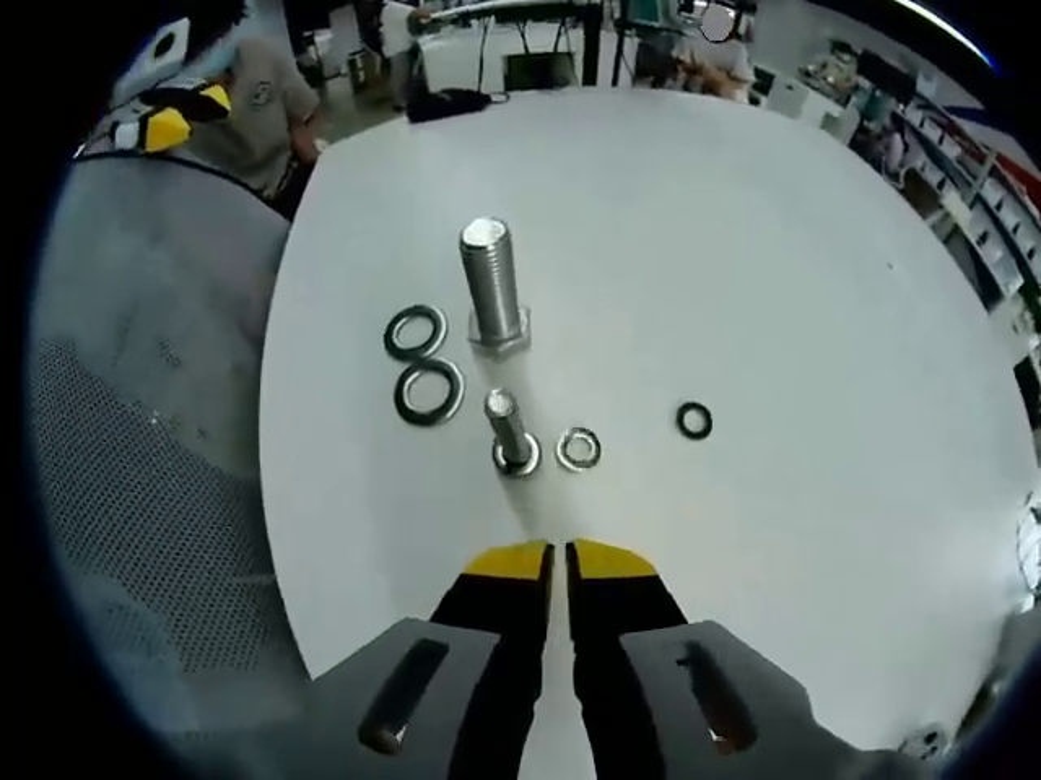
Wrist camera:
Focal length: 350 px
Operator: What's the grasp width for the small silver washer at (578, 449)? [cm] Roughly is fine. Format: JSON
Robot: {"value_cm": 2}
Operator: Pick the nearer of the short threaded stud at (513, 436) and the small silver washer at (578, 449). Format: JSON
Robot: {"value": "short threaded stud"}
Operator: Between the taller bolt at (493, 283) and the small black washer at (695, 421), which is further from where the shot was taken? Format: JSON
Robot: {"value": "small black washer"}
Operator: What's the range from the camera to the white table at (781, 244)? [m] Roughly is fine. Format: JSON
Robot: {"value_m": 0.22}
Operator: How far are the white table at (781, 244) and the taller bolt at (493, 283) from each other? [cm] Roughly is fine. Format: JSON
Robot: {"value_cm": 25}
